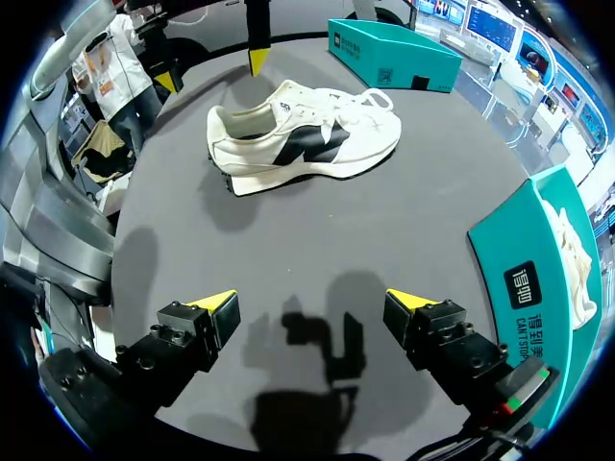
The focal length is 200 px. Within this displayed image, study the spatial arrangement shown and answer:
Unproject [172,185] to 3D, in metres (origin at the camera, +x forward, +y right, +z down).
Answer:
(0.307, -0.255, -0.065)

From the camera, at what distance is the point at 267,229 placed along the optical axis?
26.1 cm

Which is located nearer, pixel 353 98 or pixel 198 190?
pixel 353 98

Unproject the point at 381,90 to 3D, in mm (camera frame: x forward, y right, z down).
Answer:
(412, 174, -325)

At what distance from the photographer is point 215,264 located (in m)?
0.242

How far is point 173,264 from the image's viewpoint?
0.242m

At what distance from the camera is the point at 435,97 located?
41.0 centimetres

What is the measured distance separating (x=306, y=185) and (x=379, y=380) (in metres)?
0.275

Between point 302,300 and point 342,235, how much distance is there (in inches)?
3.66

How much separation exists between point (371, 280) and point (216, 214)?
228 millimetres

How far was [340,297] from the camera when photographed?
22.0 cm

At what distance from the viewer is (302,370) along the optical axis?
18.3 cm

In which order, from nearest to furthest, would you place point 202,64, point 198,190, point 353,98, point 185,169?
point 353,98 < point 198,190 < point 185,169 < point 202,64

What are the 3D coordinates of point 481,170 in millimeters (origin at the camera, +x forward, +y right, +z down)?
(295, 341, -102)

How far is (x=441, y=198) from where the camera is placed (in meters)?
0.270

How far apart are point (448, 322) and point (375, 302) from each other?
163 mm

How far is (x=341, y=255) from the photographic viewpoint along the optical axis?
9.52 inches

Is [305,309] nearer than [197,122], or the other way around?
[305,309]

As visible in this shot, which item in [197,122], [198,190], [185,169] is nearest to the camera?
[198,190]

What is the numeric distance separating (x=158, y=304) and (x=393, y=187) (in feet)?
1.275

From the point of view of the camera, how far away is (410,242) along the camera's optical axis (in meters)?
0.243

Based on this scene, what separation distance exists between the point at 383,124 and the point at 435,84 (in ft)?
1.227

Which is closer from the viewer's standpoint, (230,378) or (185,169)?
(230,378)
